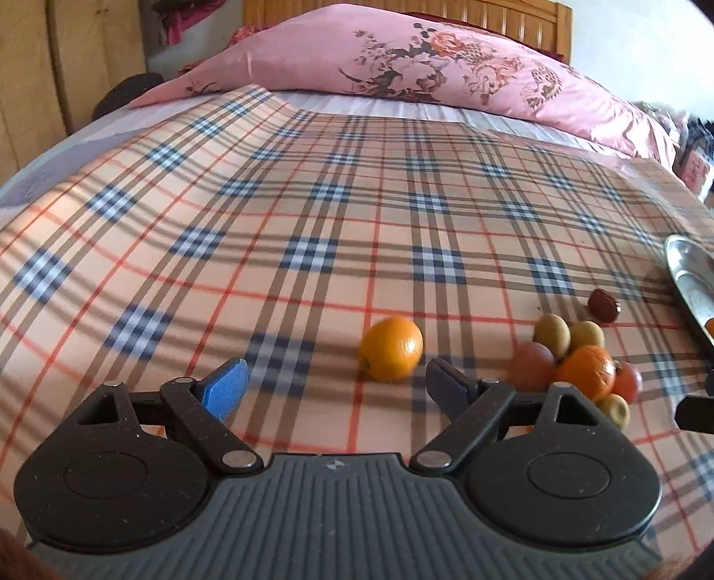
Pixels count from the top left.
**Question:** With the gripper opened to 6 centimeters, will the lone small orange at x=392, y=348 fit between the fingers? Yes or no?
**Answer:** yes

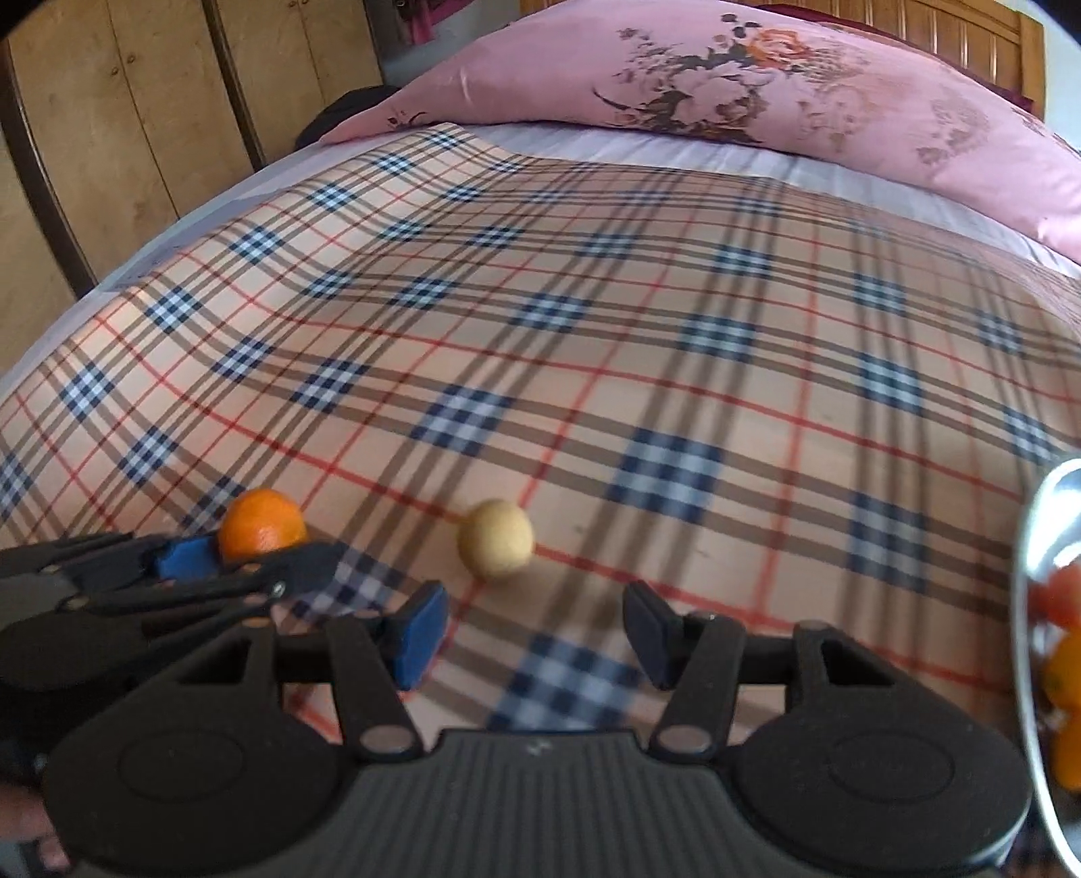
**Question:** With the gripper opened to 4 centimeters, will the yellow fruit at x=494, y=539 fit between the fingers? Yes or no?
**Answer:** yes

